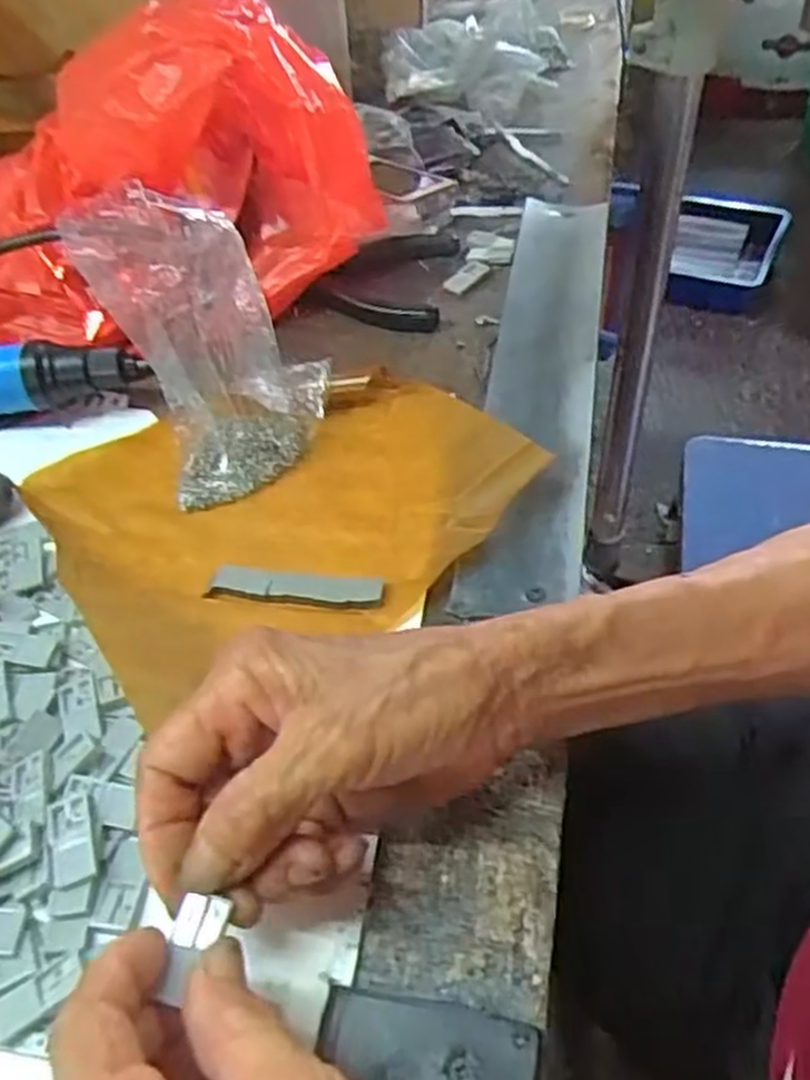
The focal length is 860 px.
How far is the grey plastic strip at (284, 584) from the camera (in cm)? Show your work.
Edges: (211, 580), (384, 594)
Real span ≈ 7.1 cm
Span in the image = √((384 - 211)² + (594 - 580)²) = 174 px
Depth = focal length × real span / span in the image = 860 × 7.1 / 174 = 35.1 cm
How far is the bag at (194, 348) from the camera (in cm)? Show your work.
Edges: (129, 186), (267, 485)
Real span ≈ 14.8 cm
Span in the image = √((267 - 129)² + (485 - 186)²) = 329 px
Depth = focal length × real span / span in the image = 860 × 14.8 / 329 = 38.7 cm
